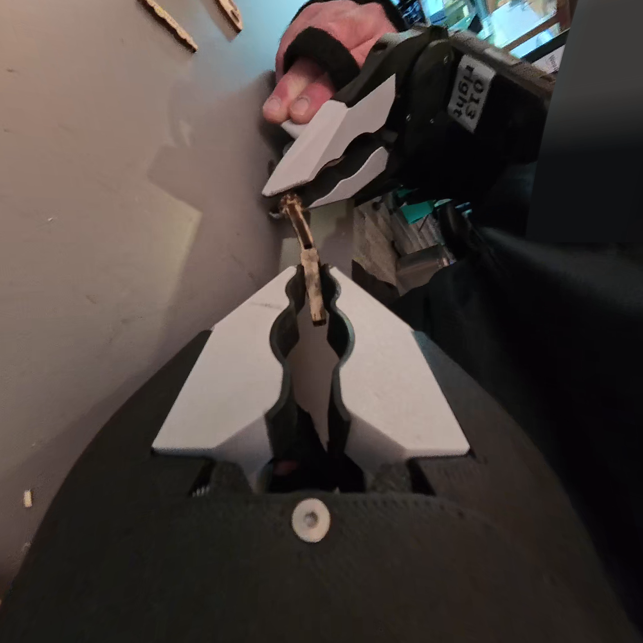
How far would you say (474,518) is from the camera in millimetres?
52

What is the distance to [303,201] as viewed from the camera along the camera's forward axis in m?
0.186

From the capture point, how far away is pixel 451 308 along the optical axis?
263 millimetres

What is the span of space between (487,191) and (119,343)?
0.377 meters

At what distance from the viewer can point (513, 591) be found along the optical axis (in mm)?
45

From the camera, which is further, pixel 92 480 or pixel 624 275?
pixel 624 275

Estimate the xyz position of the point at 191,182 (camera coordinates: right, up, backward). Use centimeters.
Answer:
(-6.4, 6.8, -14.8)

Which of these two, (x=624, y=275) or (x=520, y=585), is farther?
(x=624, y=275)

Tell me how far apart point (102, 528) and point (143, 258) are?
9.6cm

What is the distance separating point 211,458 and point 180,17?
234mm

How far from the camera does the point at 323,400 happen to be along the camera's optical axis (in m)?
0.198

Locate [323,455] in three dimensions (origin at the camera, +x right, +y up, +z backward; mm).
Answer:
(1, -74, -182)

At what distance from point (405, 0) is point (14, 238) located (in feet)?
17.467

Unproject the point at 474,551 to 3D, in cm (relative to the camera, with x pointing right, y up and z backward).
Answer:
(2.2, -3.3, -4.9)

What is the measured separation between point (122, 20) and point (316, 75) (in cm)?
10.1

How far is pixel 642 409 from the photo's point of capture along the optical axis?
167mm

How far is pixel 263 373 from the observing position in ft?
0.265

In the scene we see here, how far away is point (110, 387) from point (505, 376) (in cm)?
22.7

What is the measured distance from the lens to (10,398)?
8.3 centimetres

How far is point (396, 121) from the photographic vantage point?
20.7cm

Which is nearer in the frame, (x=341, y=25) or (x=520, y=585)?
(x=520, y=585)
